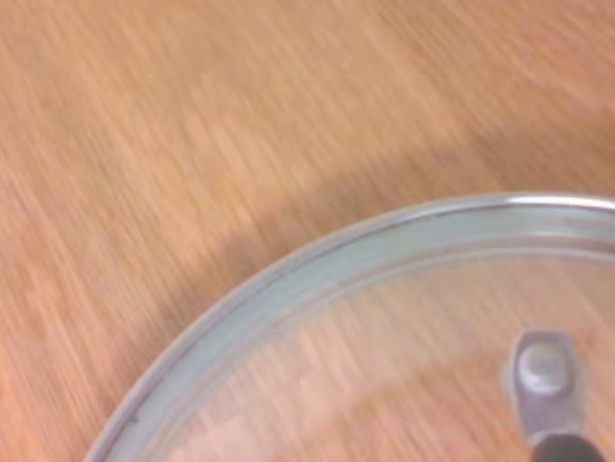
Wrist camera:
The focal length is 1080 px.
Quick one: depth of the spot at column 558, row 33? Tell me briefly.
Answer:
The spot at column 558, row 33 sits 25.2 centimetres from the camera.
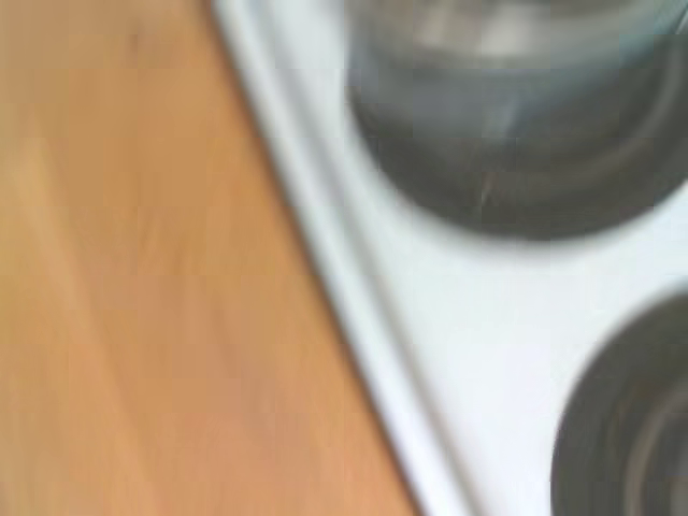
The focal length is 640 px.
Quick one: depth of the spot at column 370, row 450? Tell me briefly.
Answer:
The spot at column 370, row 450 sits 29.2 centimetres from the camera.
